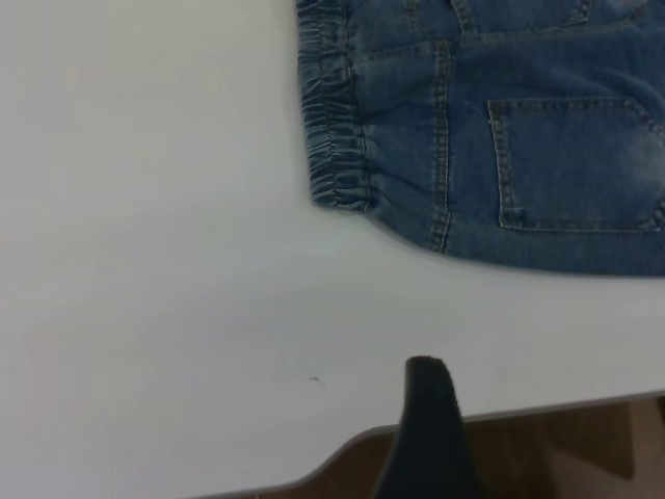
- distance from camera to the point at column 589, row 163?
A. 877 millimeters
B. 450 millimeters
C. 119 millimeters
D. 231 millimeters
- B
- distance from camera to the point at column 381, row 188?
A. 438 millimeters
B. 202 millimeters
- A
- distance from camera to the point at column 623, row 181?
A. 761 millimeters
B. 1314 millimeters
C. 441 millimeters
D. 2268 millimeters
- C
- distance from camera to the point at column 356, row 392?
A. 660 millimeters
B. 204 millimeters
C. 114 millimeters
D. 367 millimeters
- D
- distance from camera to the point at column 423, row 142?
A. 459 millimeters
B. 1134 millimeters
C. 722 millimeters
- A
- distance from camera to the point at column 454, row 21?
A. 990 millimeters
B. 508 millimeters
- B
